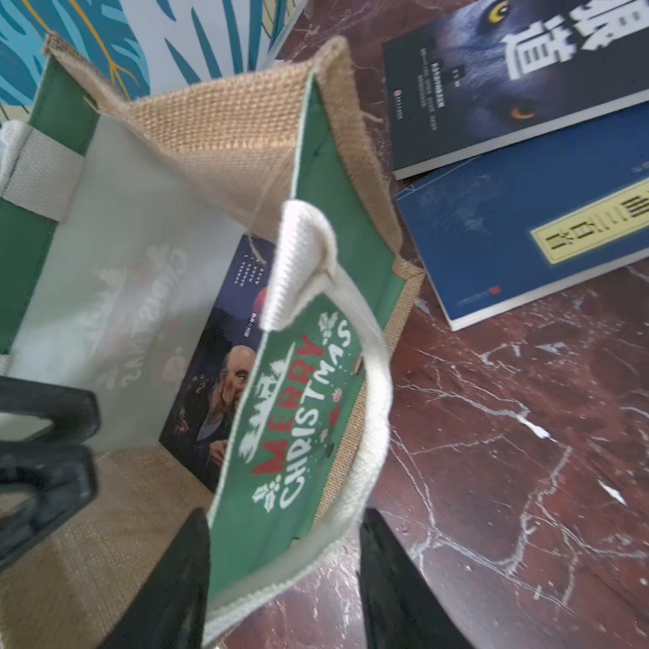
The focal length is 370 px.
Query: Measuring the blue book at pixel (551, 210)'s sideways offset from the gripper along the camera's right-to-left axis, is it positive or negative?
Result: Negative
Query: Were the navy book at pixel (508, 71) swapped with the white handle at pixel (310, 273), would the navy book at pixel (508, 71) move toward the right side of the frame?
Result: No
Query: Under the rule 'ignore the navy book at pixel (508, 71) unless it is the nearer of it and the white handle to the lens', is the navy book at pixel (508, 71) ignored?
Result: Yes
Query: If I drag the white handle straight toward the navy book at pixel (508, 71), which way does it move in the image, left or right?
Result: Right
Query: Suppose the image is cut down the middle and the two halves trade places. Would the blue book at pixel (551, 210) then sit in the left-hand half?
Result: Yes
